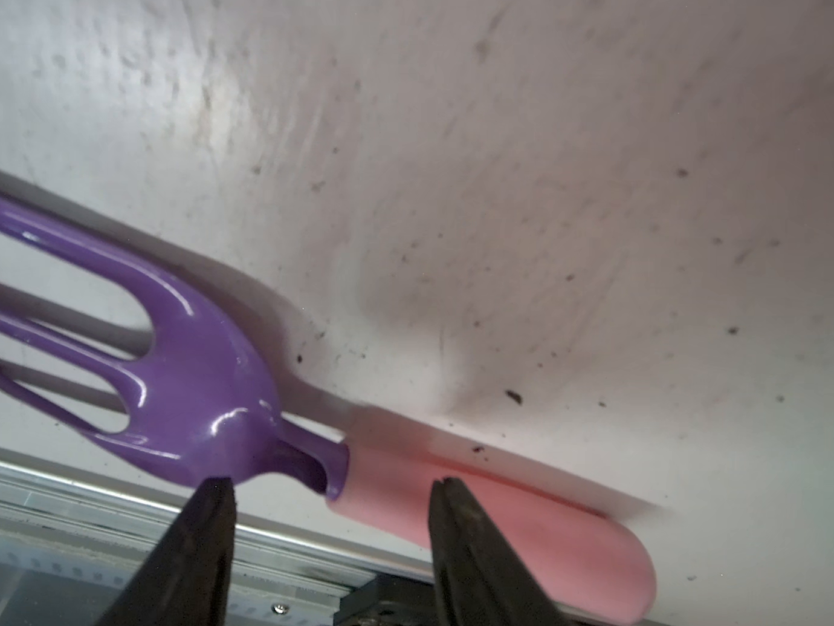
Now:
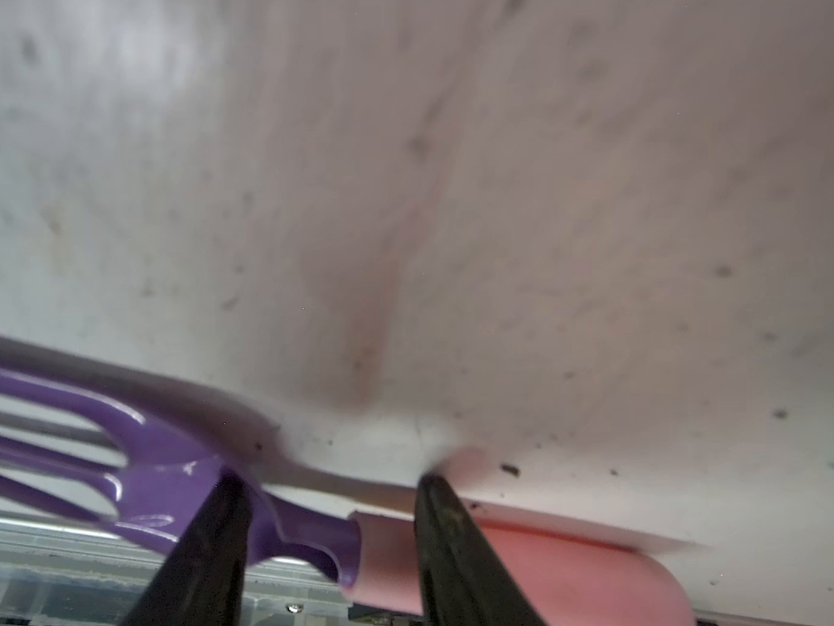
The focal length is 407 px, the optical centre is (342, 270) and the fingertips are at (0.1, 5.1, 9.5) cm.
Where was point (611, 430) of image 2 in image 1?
[601, 349]
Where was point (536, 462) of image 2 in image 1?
[536, 389]
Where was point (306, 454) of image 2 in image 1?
[339, 371]
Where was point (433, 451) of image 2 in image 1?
[450, 369]
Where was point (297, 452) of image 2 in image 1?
[331, 367]
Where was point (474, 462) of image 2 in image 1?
[484, 387]
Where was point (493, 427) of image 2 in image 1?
[504, 341]
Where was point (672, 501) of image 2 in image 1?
[649, 448]
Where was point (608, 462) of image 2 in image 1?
[598, 390]
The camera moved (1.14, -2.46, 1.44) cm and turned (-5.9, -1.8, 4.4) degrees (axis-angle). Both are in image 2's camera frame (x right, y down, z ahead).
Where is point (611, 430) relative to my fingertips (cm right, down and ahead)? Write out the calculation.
In image 1: (601, 349)
Lens distortion: small
Corrected for the turn = (601, 349) rotated by (5.9, 1.8, -4.4) degrees = (620, 287)
Parallax in y = 287 - 430 = -143 px
Pixels from centre = 287 - 270 = 17 px
Depth = (focal length * move down - pixels from centre * move ahead) / parallax = (407 * (-2.46) - 17 * 1.44) / (-143) = (-1001.22 - 24.48) / (-143) = -1025.7 / (-143) = 7.2 cm
Right of the camera: about 4.7 cm
Down from the camera: about 2.6 cm
Offset = (right, down, depth) - fingertips = (4.7, 2.6, 7.2) - (0.1, 5.1, 9.5) = (4.6, -2.5, -2.3) cm
Would closing now pinch that exact spot? no
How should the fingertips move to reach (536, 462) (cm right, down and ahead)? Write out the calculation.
In image 1: (536, 389)
Lens distortion: small
Corrected for the turn = (536, 389) rotated by (5.9, 1.8, -4.4) degrees = (554, 331)
Parallax in y = 331 - 462 = -131 px
Pixels from centre = 331 - 270 = 61 px
Depth = (focal length * move down - pixels from centre * move ahead) / parallax = (407 * (-2.46) - 61 * 1.44) / (-131) = (-1001.22 - 87.84) / (-131) = -1089.06 / (-131) = 8.3 cm
Right of the camera: about 4.0 cm
Down from the camera: about 3.7 cm
Offset = (right, down, depth) - fingertips = (4.0, 3.7, 8.3) - (0.1, 5.1, 9.5) = (3.9, -1.4, -1.2) cm
Would closing now pinch that exact spot? maybe
